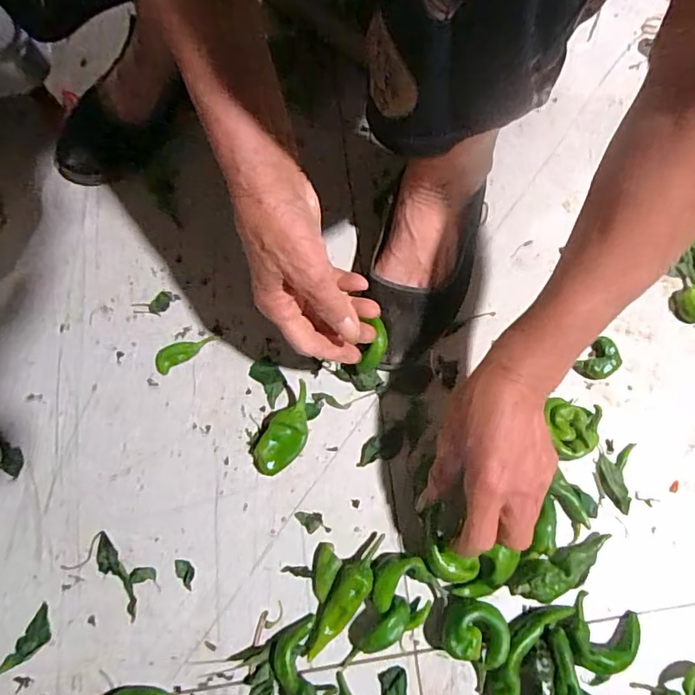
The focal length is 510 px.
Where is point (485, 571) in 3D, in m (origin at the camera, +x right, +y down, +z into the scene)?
(0.110, 0.178, 0.383)

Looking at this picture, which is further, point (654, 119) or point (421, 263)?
point (421, 263)

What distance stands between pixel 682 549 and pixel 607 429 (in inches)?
4.55

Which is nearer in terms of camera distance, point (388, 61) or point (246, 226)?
point (388, 61)

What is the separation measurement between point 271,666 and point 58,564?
19.5cm

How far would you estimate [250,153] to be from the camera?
1.036ft

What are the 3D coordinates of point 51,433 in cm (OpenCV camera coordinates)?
(-25.6, 7.6, 46.4)

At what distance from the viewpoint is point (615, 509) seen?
0.409 m

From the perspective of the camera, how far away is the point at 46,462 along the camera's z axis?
0.456m

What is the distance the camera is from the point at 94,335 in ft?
1.603

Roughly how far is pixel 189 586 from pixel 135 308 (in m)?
0.253

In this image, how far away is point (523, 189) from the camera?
1.726 feet

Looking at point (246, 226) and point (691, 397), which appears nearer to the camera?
point (246, 226)

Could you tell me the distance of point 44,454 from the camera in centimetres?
45.8

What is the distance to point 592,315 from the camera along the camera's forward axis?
312 mm

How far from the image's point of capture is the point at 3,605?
0.420m

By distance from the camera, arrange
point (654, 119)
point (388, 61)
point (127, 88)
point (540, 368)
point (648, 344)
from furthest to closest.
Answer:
point (127, 88) → point (648, 344) → point (540, 368) → point (654, 119) → point (388, 61)

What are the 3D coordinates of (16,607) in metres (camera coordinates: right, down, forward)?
(-0.263, 0.209, 0.418)

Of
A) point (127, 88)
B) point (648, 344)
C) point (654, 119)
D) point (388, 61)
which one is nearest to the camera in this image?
point (388, 61)

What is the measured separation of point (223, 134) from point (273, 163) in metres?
0.032

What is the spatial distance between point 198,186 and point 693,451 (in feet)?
1.715

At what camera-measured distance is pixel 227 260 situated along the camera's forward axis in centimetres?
50.8

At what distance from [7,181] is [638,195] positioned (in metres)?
0.573
